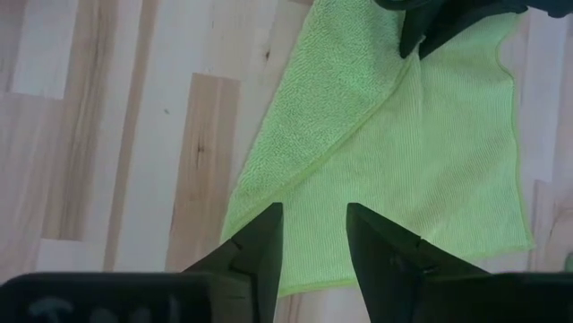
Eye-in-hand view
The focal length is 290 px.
Approach-axis distance from fingertips to the lime green towel at (387,135), please.
Options: 0.153 metres | 0.076 metres
0.153 metres
So is the lime green towel at (387,135) left of the fingers, or right of them?
Options: right | left
right
